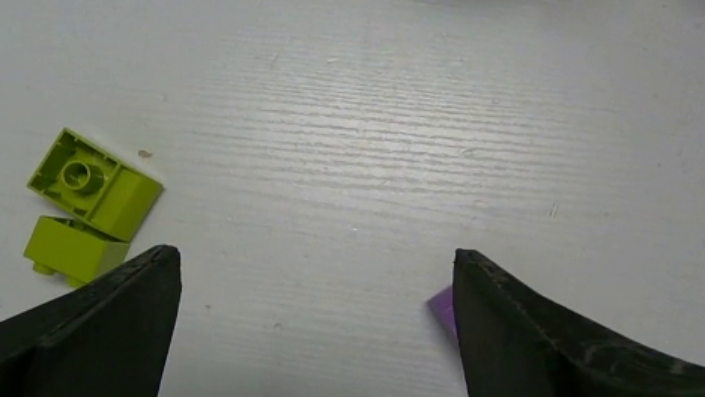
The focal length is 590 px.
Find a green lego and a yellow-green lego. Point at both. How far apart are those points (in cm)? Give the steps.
Green lego: pixel (99, 190), depth ≈ 26.9 cm
Yellow-green lego: pixel (66, 248), depth ≈ 25.1 cm
Gap in the image plane ≈ 2.6 cm
Depth gap = 26.9 − 25.1 = 1.8 cm
Total distance = √(gap in the image plane² + depth gap²) = √(2.6² + 1.8²) = 3.2 cm
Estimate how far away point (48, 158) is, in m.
0.263
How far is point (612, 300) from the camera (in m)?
0.281
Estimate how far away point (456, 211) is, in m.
0.285
